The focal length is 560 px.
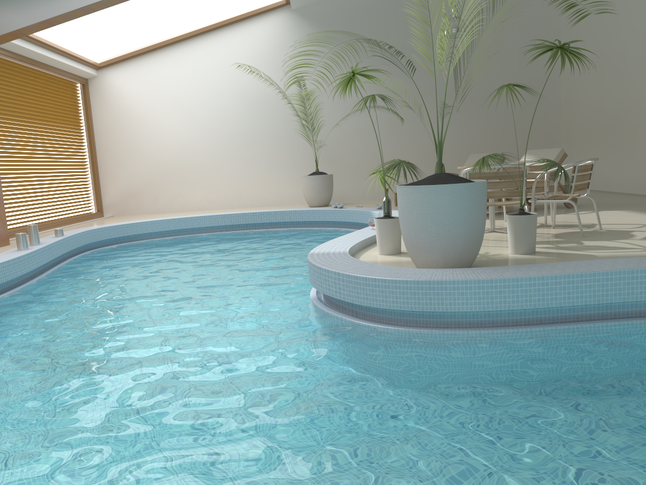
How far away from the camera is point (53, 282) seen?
243 inches

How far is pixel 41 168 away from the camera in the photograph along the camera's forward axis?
34.2 ft

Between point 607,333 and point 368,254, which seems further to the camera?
point 368,254

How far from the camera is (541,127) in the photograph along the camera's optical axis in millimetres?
12216

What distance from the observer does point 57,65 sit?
10652mm

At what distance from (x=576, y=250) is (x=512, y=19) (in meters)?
8.93

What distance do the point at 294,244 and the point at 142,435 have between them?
571 cm

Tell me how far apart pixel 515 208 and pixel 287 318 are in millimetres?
5610

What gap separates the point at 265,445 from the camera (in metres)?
2.22

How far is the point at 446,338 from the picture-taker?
340 centimetres

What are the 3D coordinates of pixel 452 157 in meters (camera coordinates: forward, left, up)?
(12.32, -2.85, 1.87)

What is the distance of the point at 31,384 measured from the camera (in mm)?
3061

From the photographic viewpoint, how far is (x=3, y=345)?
12.6 ft

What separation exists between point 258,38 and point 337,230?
522 cm

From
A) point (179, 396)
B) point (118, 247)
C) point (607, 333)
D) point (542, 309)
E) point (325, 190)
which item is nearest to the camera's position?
point (179, 396)

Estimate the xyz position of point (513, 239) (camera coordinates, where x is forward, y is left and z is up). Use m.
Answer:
(4.61, -1.57, 0.03)

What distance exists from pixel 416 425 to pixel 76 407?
1.64m

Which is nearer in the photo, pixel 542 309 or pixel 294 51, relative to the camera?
pixel 542 309

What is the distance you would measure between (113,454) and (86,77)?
37.8 ft

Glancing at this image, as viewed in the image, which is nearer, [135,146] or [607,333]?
[607,333]

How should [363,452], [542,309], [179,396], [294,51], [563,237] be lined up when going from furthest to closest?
[294,51], [563,237], [542,309], [179,396], [363,452]

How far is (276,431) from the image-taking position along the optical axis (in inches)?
92.1

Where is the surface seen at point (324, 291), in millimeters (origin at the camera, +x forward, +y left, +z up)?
(4187, -12, -366)
